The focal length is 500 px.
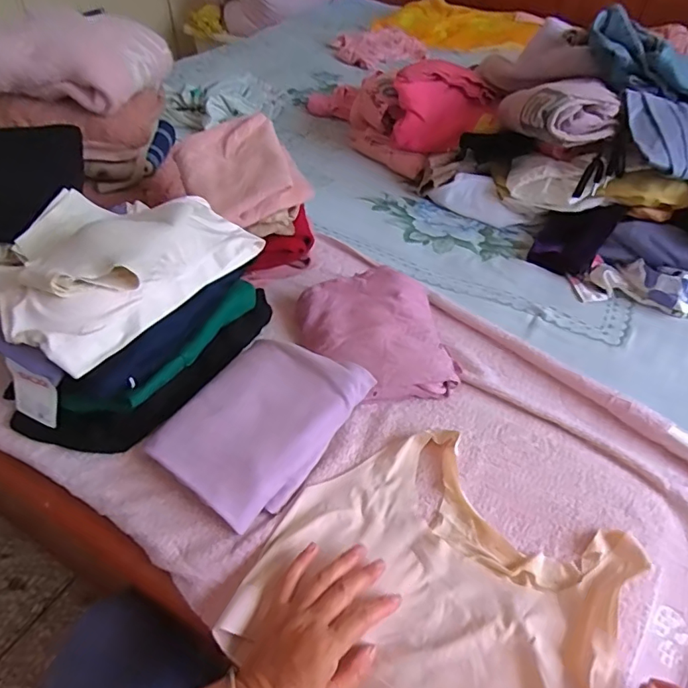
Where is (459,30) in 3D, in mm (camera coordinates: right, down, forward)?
(457, -1241, 1967)

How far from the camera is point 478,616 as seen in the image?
1.431 feet

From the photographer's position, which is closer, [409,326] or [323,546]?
[323,546]

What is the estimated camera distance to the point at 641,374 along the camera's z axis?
67.1 centimetres

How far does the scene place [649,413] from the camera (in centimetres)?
59.2

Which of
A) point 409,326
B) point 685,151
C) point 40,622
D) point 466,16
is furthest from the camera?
point 466,16

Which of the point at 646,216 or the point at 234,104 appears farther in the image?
the point at 234,104

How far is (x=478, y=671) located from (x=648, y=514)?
0.249m

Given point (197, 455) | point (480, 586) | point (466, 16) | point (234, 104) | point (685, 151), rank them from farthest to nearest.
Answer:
point (466, 16) → point (234, 104) → point (685, 151) → point (197, 455) → point (480, 586)

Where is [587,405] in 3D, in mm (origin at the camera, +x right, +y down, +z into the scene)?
(307, 77, 628)

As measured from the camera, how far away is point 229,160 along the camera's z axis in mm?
744

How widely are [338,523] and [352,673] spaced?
128 millimetres

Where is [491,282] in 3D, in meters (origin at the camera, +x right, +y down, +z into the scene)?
(0.245, -0.102, 0.826)

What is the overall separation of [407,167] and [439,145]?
0.249ft

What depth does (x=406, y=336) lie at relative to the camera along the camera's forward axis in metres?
0.643

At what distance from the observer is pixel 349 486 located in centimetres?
52.6

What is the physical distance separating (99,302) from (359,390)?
0.297 meters

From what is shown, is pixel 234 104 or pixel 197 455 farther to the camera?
pixel 234 104

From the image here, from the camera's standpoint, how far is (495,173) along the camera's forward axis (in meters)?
1.018

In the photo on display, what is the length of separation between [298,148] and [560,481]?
96.1cm

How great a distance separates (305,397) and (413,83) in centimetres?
75.3

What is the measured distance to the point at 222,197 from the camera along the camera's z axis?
692 mm

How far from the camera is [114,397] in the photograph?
51.2 centimetres
